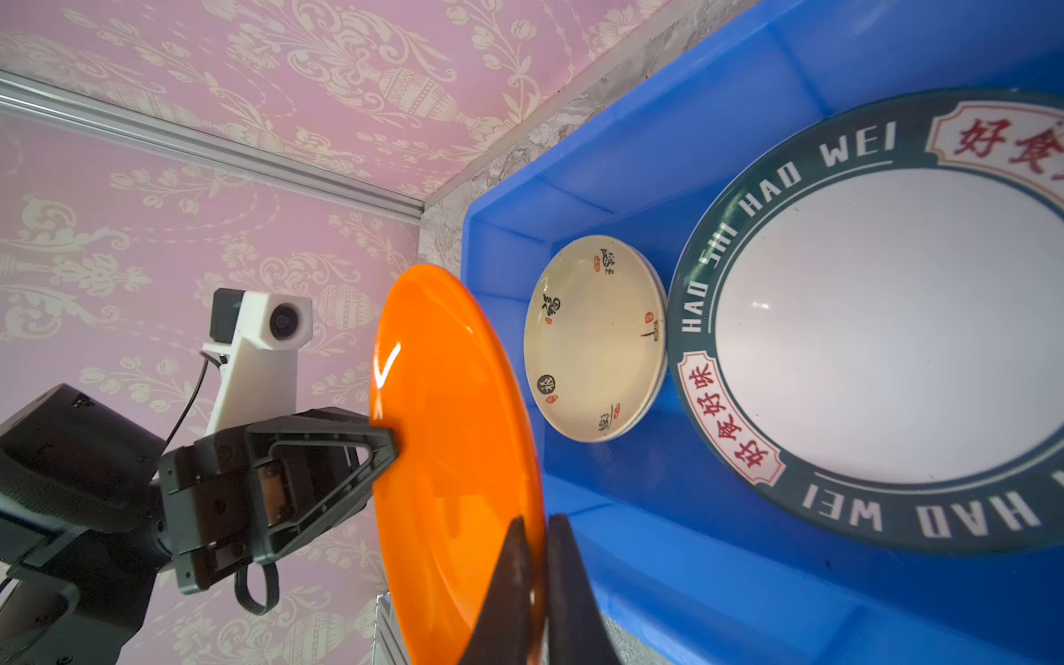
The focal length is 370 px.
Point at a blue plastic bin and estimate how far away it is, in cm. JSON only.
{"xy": [726, 580], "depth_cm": 19.0}
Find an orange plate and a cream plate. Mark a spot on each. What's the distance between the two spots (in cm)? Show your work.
Orange plate: pixel (463, 504), depth: about 15.1 cm
Cream plate: pixel (596, 310), depth: about 30.8 cm
Difference across the image: about 11.2 cm
Depth difference = 30.8 - 15.1 = 15.7 cm
Straight-line distance = sqrt(difference across the image^2 + depth difference^2) = sqrt(11.2^2 + 15.7^2) = 19.3 cm
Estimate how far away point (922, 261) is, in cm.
15.9
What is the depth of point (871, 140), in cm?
17.0
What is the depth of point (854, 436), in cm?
17.0
